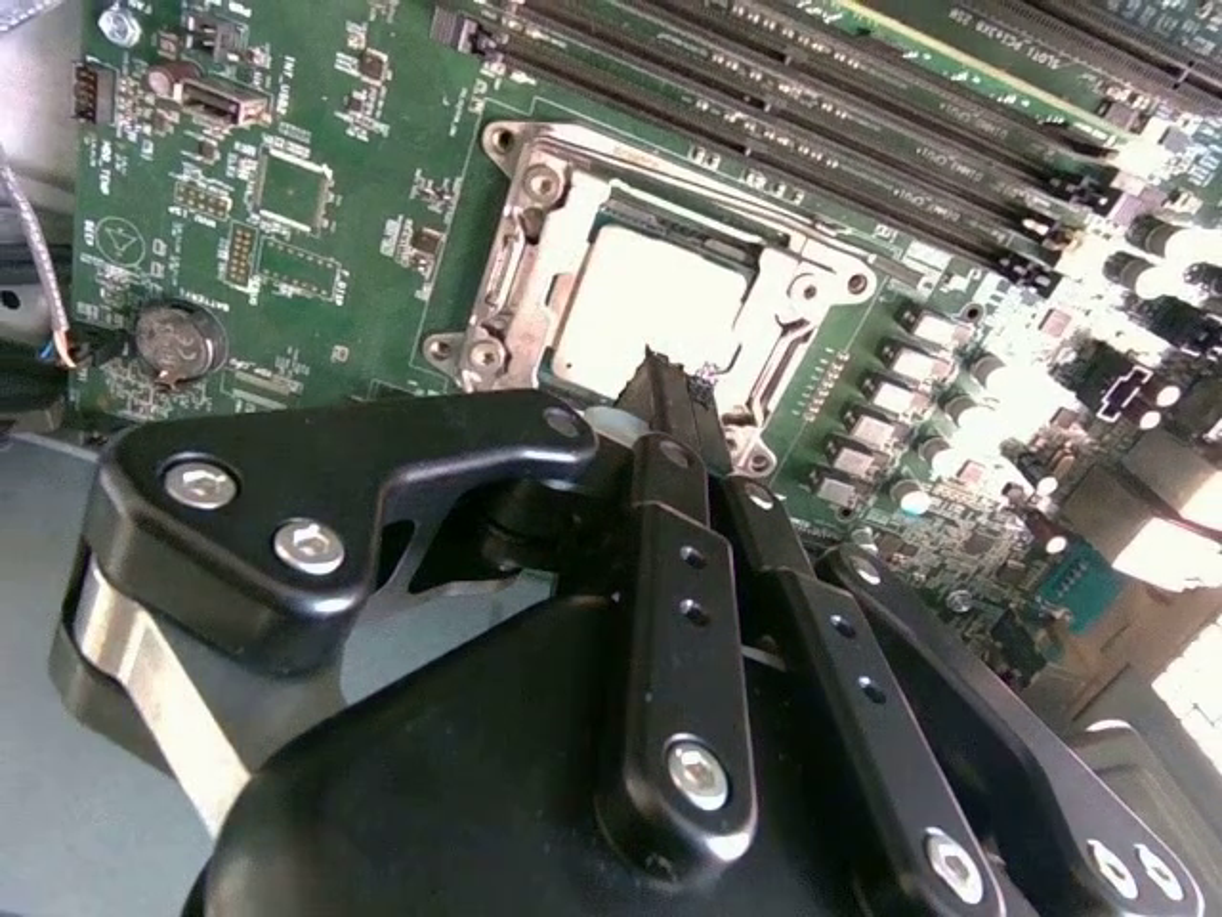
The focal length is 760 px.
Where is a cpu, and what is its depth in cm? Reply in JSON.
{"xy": [642, 304], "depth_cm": 18.8}
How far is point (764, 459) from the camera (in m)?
0.219
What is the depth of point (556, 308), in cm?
19.1
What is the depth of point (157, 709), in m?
0.071
